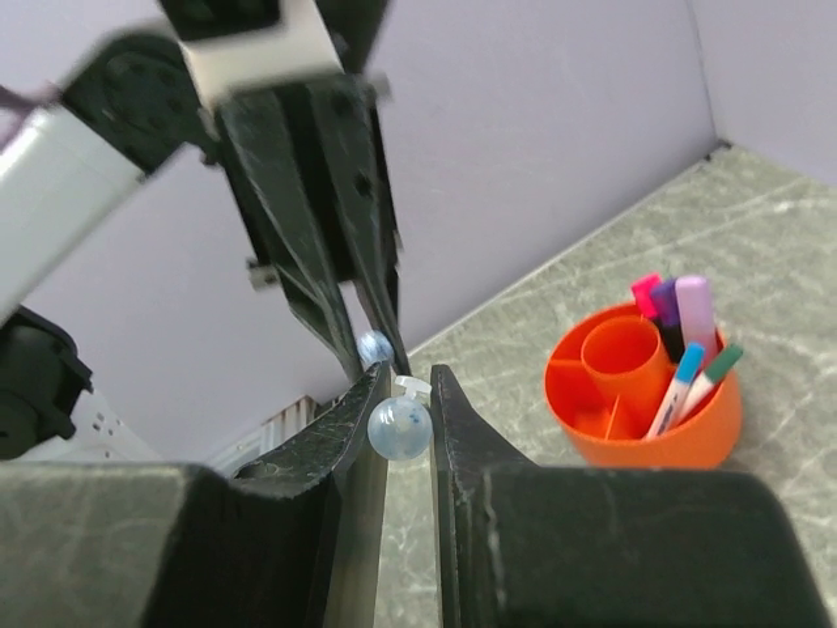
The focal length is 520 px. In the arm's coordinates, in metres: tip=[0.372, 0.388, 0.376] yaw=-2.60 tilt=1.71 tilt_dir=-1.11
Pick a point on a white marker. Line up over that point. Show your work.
White marker: pixel (689, 363)
Going straight down, the gripper lands: below the image
Gap right in the image ≈ 0.084 m
Gap up in the image ≈ 0.167 m
Image right, in the arm's axes = (cos(yaw), sin(yaw)) = (cos(-2.60), sin(-2.60)) = (-0.857, -0.516)
Image up, in the arm's axes = (-sin(yaw), cos(yaw)) = (0.516, -0.857)
Move = gap right × image right + gap up × image up = 0.084 × (-0.857, -0.516) + 0.167 × (0.516, -0.857) = (0.014, -0.186) m
New position = tip + move = (0.372, 0.388) + (0.014, -0.186) = (0.386, 0.202) m
Length of the move = √(0.014² + (-0.186)²) = 0.187 m
Lined up already (within 0.02 m)? 0.187 ≥ 0.02, so no
